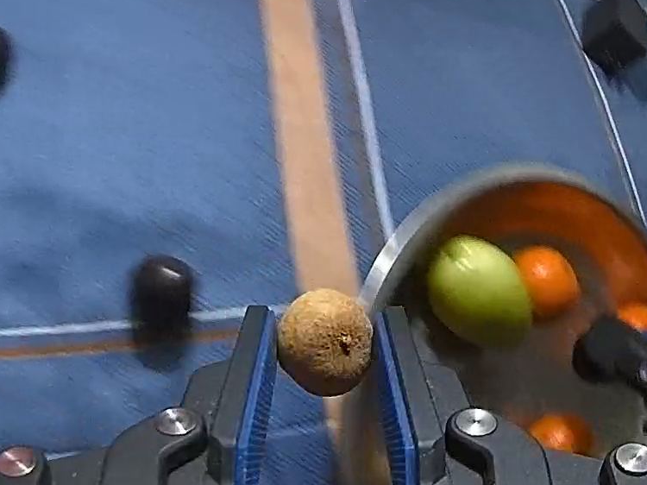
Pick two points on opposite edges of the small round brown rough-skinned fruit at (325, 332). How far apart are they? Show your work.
Real span ≈ 2.7 cm
Opposite edges: (325, 288), (325, 398)
Span in the image = 398 - 288 = 110 px
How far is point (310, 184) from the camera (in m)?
0.224
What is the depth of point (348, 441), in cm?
15.7
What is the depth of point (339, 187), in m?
0.228
